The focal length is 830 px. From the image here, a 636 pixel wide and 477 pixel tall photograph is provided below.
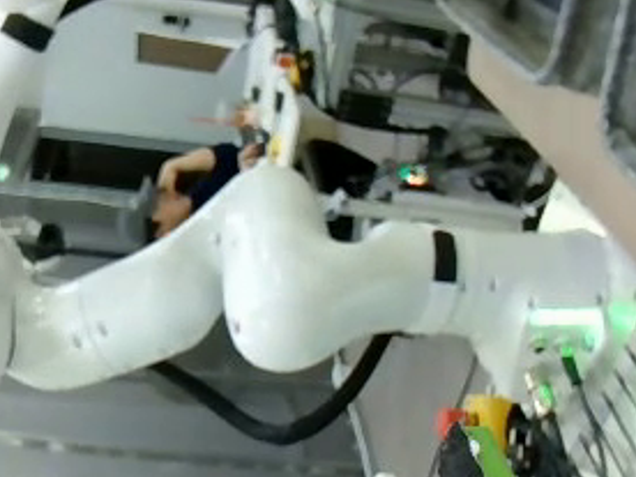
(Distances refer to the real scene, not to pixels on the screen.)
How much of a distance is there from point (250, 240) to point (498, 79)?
1.024 feet

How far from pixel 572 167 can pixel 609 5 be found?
0.558ft

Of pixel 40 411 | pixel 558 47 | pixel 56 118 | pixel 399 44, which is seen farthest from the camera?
pixel 56 118

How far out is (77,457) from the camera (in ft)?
11.432

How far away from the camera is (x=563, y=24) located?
1.780ft

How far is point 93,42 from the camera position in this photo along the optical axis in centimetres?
399.8

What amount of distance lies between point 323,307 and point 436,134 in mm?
1913

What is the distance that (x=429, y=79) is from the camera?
2.306m

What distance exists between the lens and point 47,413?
3.598 m

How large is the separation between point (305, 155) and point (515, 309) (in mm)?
1632

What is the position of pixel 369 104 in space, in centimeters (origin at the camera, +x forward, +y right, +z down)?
(224.7, 14.4, -35.6)

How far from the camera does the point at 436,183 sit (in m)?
2.673

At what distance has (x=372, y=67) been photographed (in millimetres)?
2162

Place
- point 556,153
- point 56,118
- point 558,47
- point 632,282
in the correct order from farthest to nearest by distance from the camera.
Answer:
point 56,118, point 632,282, point 556,153, point 558,47

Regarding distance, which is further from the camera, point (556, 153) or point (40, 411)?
point (40, 411)

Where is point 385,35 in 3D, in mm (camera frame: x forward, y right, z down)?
(2123, 182, -516)

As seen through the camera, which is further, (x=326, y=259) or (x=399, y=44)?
(x=399, y=44)

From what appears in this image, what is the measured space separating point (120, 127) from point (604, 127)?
12.969ft

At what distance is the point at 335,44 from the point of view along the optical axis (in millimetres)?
2086

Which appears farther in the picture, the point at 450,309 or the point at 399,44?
the point at 399,44

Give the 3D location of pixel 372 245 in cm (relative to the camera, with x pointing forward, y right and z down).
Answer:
(80.9, 5.2, 0.7)

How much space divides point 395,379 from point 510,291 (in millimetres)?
2871

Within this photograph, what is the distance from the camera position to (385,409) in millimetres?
3683
